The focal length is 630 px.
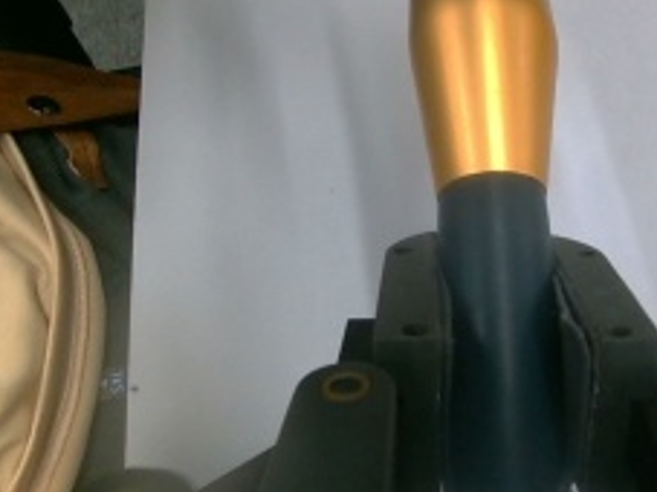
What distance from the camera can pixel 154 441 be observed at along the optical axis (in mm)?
192

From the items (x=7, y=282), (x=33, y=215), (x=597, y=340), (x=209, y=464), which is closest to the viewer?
(x=597, y=340)

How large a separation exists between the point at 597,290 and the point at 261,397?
0.130 m

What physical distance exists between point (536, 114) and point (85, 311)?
0.233 metres

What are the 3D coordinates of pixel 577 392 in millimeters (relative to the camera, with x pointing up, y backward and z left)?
(-17, -71, -29)

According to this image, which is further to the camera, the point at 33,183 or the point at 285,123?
the point at 33,183

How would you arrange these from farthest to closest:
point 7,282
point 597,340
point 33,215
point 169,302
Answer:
1. point 33,215
2. point 7,282
3. point 169,302
4. point 597,340

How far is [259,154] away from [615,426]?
166mm

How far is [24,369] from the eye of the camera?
247 millimetres

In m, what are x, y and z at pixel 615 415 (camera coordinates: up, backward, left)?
(-0.019, -0.068, -0.033)

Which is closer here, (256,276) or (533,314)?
(533,314)

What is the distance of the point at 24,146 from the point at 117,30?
0.934 m

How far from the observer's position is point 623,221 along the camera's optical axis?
179 millimetres

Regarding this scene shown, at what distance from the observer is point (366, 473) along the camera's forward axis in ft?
0.183

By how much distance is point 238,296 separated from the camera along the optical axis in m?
0.201

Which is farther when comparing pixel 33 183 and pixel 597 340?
pixel 33 183

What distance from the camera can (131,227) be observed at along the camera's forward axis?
306 mm

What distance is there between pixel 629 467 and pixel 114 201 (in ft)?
0.938

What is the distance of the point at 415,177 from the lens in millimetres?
200

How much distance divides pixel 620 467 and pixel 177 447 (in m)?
0.146

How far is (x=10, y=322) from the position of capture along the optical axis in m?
0.254

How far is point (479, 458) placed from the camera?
0.074m

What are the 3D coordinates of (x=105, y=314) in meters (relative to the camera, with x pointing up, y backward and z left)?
(-0.028, -0.281, 0.091)
